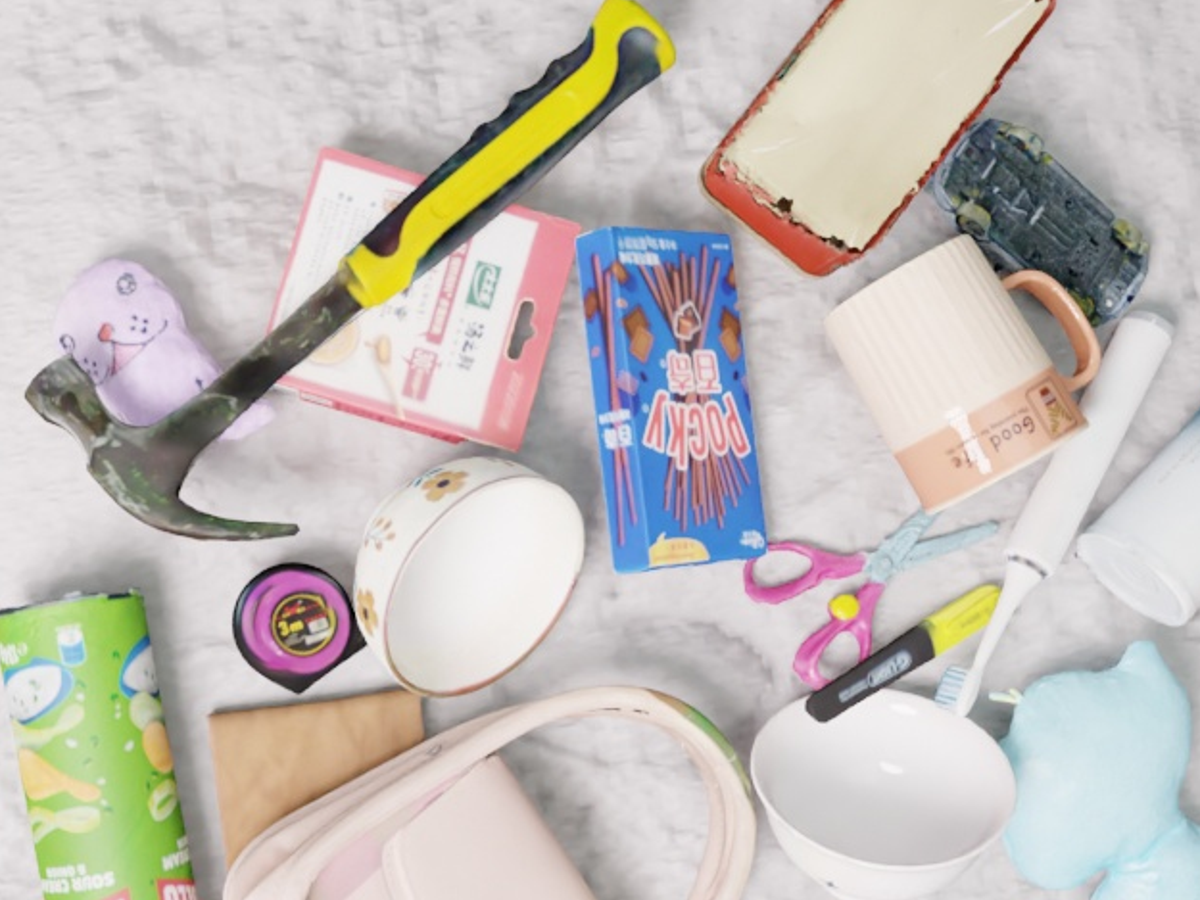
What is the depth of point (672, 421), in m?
0.81
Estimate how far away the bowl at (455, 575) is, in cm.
80.1
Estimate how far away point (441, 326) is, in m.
0.80
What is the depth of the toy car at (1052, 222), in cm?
85.6
